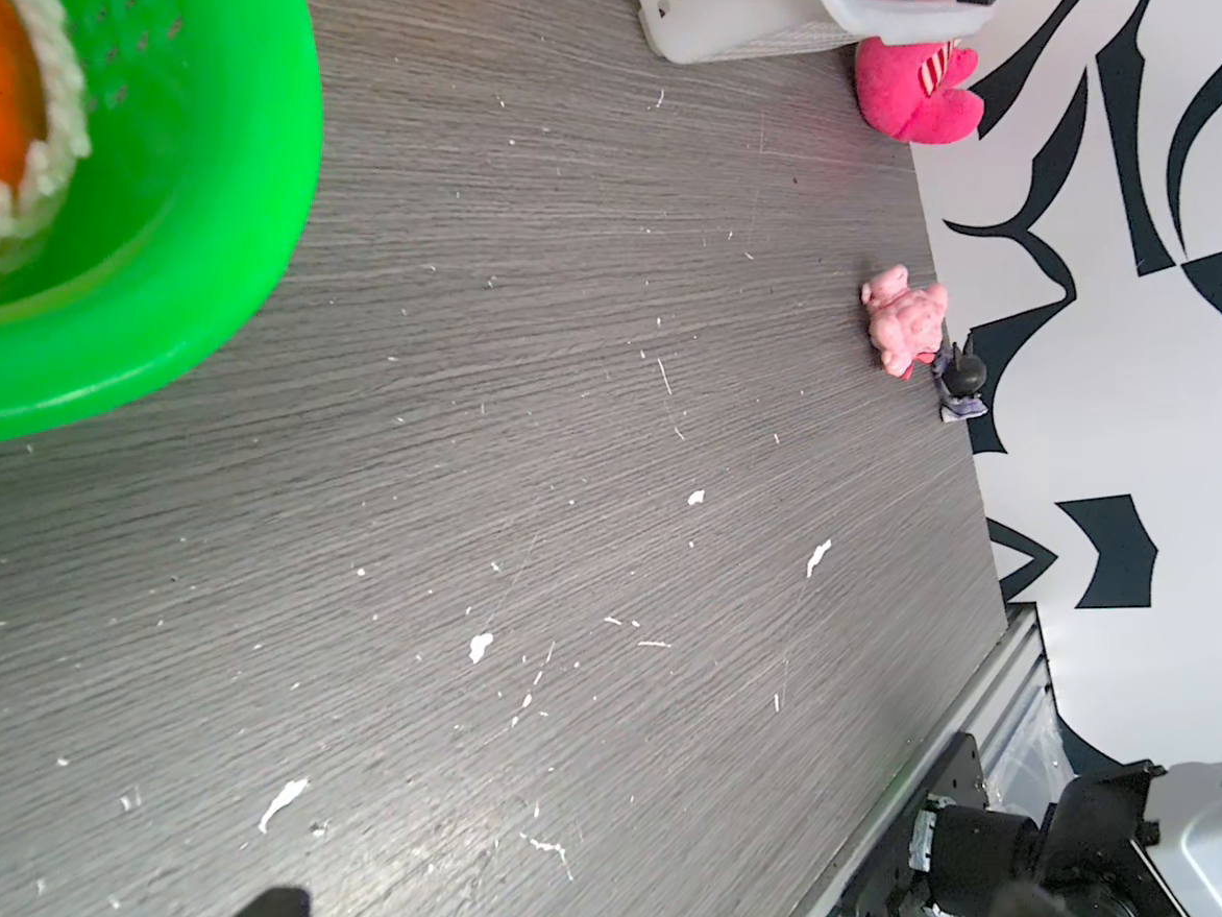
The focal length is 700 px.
**Question:** how wide the small pink toy at pixel (x=903, y=317) is? Report lengths in cm. Round it. Write numbers in words.
**Answer:** six centimetres

